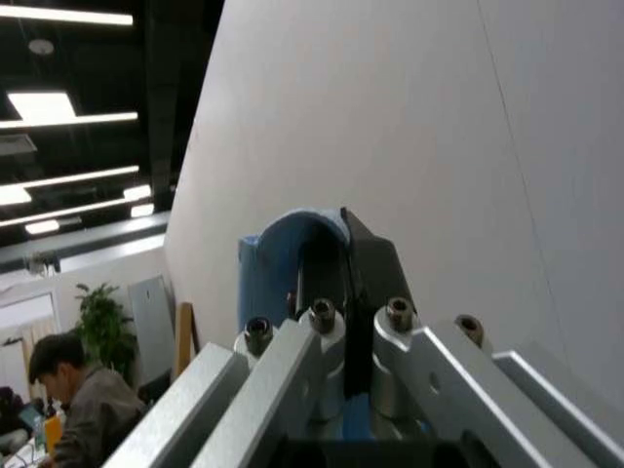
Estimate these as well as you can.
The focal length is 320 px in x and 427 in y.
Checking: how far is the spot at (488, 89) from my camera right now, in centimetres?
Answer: Around 54.6 centimetres.
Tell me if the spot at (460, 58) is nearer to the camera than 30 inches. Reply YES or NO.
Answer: YES.
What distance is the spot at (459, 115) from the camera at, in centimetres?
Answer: That's 59.7 centimetres.
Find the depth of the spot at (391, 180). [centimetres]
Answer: About 76.7 centimetres.
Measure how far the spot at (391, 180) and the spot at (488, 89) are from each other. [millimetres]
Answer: Estimated: 265 millimetres.
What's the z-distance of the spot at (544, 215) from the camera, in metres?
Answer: 0.502 metres or so.
